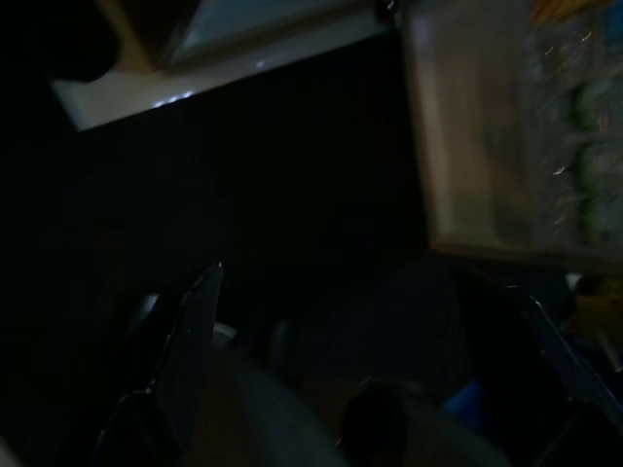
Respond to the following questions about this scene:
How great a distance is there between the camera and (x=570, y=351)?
2.77 inches

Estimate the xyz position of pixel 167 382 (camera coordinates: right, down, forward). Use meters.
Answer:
(-0.026, 0.027, 0.070)

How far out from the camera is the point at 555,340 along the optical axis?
73mm

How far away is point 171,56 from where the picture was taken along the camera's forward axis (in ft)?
1.636

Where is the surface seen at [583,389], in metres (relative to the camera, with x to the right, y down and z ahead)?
(0.044, 0.026, 0.064)

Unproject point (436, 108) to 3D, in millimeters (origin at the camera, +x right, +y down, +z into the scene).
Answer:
(209, -213, 676)

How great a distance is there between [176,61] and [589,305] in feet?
3.377

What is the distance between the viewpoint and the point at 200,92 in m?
0.529

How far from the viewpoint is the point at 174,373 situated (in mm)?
72

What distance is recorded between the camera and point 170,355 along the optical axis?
0.228ft

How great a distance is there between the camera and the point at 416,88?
65.7 cm

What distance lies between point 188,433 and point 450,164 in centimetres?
69.5

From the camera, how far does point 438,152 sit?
2.266ft

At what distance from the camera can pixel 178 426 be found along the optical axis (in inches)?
2.67

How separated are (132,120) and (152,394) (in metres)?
0.507
